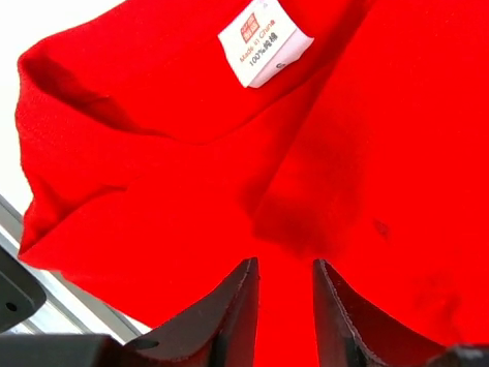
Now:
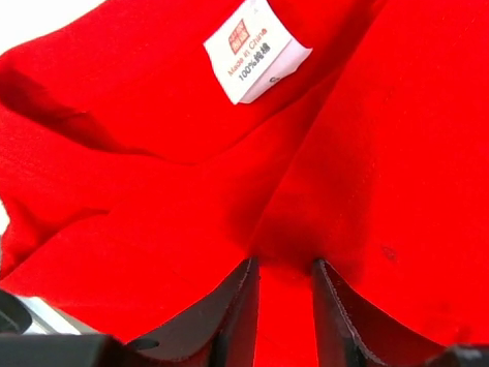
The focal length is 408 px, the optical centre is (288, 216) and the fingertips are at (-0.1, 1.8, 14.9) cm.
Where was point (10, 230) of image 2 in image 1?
[33, 206]
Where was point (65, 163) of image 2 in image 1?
[89, 142]
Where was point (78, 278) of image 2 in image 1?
[94, 252]
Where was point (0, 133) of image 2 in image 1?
[31, 114]
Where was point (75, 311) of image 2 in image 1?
[90, 285]
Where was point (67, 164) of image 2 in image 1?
[91, 143]
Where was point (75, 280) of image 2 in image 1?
[92, 254]
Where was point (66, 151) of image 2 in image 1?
[90, 131]
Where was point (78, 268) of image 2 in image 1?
[95, 242]
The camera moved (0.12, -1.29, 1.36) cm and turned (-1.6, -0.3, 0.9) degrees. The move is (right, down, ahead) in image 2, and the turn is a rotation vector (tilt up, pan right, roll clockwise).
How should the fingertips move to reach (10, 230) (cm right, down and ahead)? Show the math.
Match in image 1: (33, 206)
Lens distortion: small
Corrected for the turn = (33, 206) rotated by (1.6, 0.3, -0.9) degrees = (36, 199)
Parallax in y = 199 - 230 = -31 px
Pixels from centre = 199 - 216 = -17 px
Depth = (focal length * move down - pixels from centre * move ahead) / parallax = (408 * (-1.29) - (-17) * 1.36) / (-31) = (-526.32 - (-23.12)) / (-31) = -503.2 / (-31) = 16.2 cm
Right of the camera: about -11.2 cm
Down from the camera: about 0.5 cm
From the fingertips = (right, down, depth) - fingertips = (-11.2, 0.5, 16.2) - (-0.1, 1.8, 14.9) = (-11.1, -1.3, 1.3) cm
Between the fingers? no
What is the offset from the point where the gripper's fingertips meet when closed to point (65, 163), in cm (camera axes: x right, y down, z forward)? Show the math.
Match in image 1: (89, 142)
Lens distortion: small
Corrected for the turn = (89, 142) rotated by (1.6, 0.3, -0.9) degrees = (89, 134)
Parallax in y = 134 - 163 = -29 px
Pixels from centre = 134 - 216 = -82 px
Depth = (focal length * move down - pixels from centre * move ahead) / parallax = (408 * (-1.29) - (-82) * 1.36) / (-29) = (-526.32 - (-111.52)) / (-29) = -414.8 / (-29) = 14.3 cm
Right of the camera = (x - centre x) * depth / focal length = (65 - 288) * 14.3 / 408 = -7.8 cm
Down from the camera = (y - centre y) * depth / focal length = (163 - 216) * 14.3 / 408 = -1.9 cm
From the fingertips = (right, down, depth) - fingertips = (-7.8, -1.9, 14.3) - (-0.1, 1.8, 14.9) = (-7.7, -3.7, -0.6) cm
Between the fingers? no
